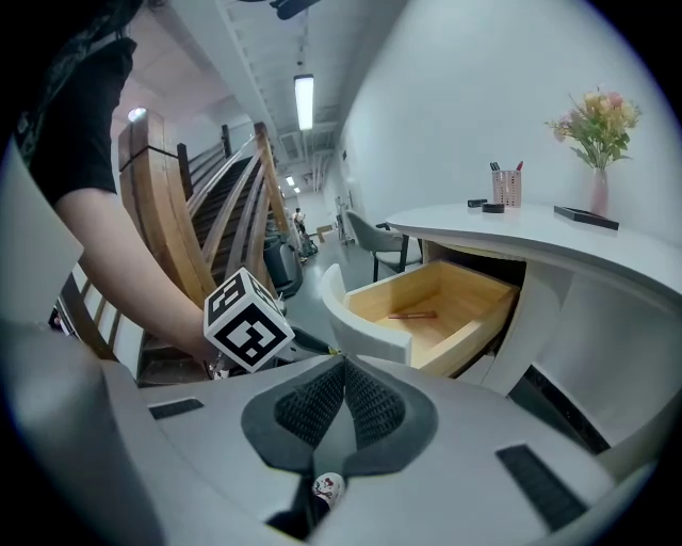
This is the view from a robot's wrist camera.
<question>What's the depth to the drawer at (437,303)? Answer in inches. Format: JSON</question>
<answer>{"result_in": 15.7}</answer>
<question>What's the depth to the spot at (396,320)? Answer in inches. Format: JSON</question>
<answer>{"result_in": 15.2}</answer>
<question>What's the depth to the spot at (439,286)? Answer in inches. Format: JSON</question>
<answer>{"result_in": 16.7}</answer>
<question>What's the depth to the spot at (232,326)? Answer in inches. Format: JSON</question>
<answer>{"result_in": 5.3}</answer>
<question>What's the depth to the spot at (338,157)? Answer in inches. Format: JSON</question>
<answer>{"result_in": 126.6}</answer>
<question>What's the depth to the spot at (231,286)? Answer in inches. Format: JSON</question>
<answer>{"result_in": 6.5}</answer>
